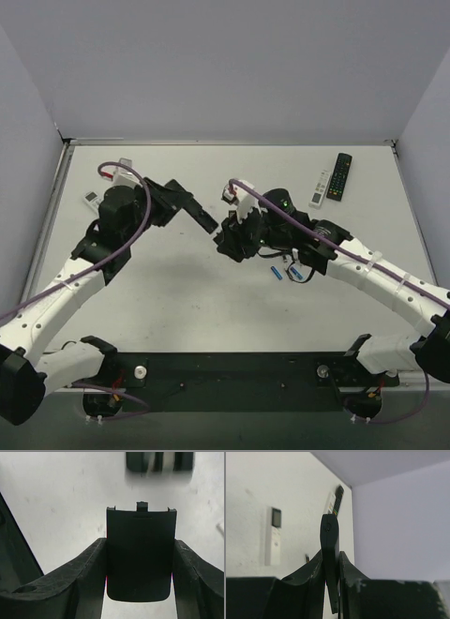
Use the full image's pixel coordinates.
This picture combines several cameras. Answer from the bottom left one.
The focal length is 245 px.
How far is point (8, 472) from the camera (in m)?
0.424
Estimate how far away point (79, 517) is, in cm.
38.7
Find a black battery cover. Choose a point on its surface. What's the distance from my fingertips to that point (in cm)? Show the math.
Where the fingertips would meet: at (139, 545), depth ≈ 14.9 cm
Black battery cover: at (139, 553), depth ≈ 14.5 cm
Forward = object depth - fingertip depth = 14.5 - 14.9 = -0.4 cm
Right of the fingertips ≈ 0.0 cm
Down from the fingertips ≈ 0.4 cm
Distance = √(forward² + right² + down²) = √((-0.4)² + 0.0² + 0.4²) = 0.6 cm
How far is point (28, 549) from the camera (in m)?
0.397
